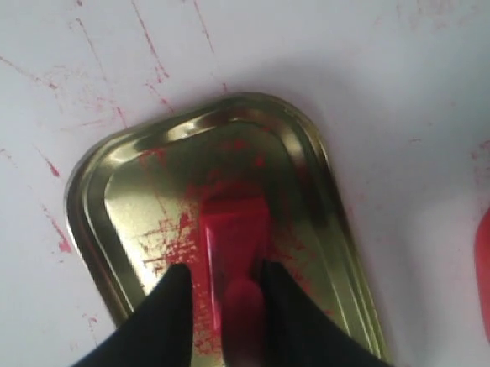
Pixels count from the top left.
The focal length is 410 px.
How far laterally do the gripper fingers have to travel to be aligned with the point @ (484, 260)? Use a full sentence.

The arm's lateral step to align the jaws with the point @ (484, 260) is 8.7cm to the right.

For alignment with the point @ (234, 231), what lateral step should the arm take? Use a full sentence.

For the fingers to line up with the point @ (234, 231), the hand should shift 0.3cm to the right.

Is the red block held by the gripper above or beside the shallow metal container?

Above

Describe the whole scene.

A gold-coloured metal tray with rounded corners sits on a white surface covered in red streaks and smudges. Dark gripper fingers reach in from the bottom and hold a red object over the tray. Part of another red item shows at the right edge.

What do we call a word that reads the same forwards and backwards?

A word that reads the same in both directions is called a palindrome.

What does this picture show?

A dark gripper holds a red object over a shallow gold-coloured metal tray with red marks on it.

